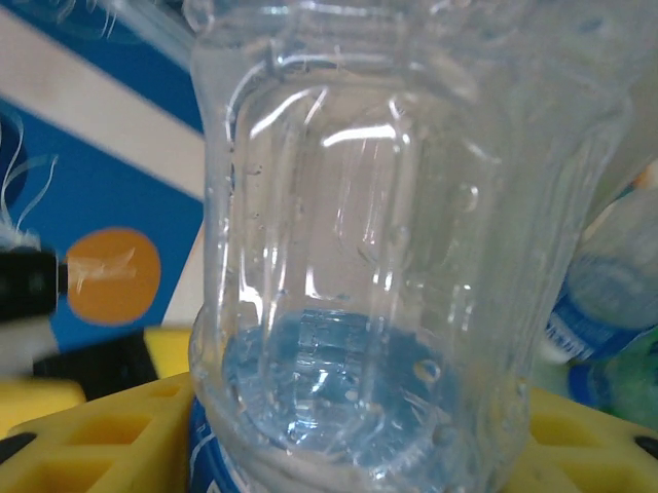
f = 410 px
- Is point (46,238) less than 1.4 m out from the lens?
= yes
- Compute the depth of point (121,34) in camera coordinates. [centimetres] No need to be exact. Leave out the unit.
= 65
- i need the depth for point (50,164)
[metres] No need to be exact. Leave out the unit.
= 0.60
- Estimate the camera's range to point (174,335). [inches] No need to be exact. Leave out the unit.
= 10
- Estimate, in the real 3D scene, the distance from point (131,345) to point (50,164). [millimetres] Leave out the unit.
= 488
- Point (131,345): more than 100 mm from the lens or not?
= yes
